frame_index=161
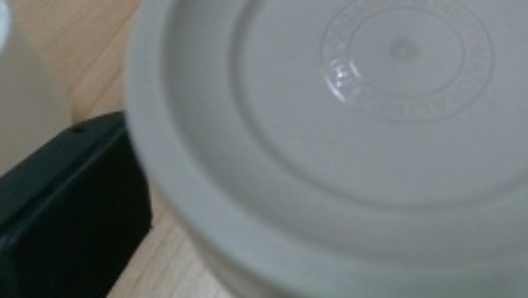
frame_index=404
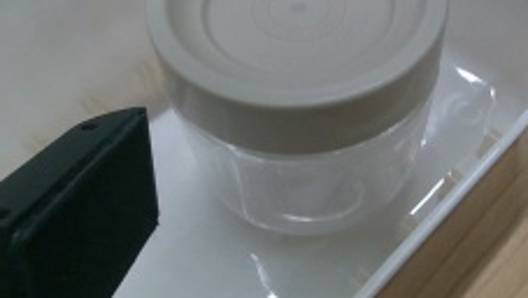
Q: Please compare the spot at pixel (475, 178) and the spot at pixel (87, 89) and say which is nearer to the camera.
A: That's the spot at pixel (475, 178).
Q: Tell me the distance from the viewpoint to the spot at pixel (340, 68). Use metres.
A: Roughly 0.118 m.
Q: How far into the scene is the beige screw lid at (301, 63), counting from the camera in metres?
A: I'd say 0.121 m.
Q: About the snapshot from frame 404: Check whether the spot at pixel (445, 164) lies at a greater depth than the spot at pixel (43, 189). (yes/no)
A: yes
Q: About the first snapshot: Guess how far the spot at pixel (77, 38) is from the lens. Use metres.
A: 0.201 m from the camera.
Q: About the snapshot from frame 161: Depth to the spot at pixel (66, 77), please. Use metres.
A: 0.192 m, roughly.
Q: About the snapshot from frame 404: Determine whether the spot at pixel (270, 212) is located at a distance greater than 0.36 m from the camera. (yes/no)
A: no
